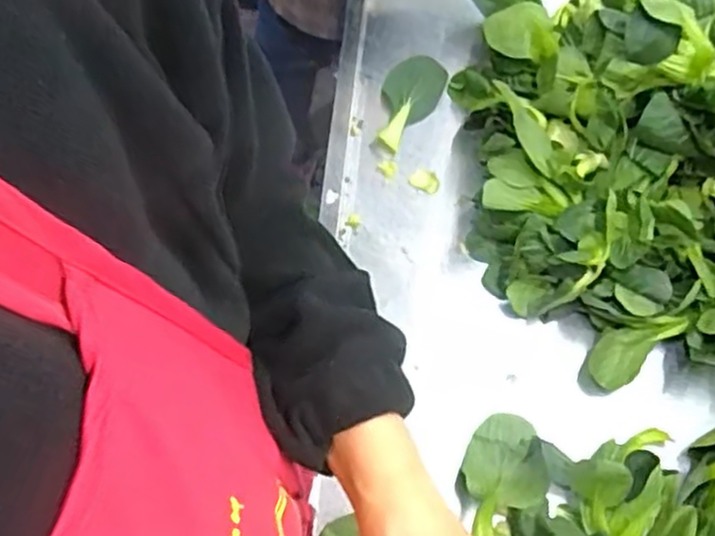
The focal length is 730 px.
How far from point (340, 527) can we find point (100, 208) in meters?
0.40

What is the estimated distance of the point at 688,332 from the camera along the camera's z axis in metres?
0.59

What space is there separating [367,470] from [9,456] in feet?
0.67

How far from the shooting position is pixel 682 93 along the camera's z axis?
0.60m

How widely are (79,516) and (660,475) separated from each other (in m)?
0.44

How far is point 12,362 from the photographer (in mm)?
177

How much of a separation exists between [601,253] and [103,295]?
47.3 centimetres

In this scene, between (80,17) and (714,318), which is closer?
(80,17)

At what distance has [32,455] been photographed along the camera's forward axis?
6.94 inches

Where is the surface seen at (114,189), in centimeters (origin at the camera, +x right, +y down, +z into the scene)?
(-7.4, -2.3, 22.8)

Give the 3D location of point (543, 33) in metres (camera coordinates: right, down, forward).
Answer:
(0.177, -0.218, 0.697)

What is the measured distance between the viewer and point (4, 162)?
195 millimetres

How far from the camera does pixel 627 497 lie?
1.701 ft

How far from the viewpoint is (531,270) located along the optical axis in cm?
62.5

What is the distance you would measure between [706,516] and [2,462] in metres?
0.49

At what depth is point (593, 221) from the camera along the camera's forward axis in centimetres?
60.1

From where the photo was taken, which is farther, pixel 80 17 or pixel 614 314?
pixel 614 314

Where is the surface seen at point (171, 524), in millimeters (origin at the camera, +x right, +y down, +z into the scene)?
(-58, 82, 226)

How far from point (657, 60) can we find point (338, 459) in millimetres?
430

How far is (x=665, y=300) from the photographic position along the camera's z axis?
57.6 cm
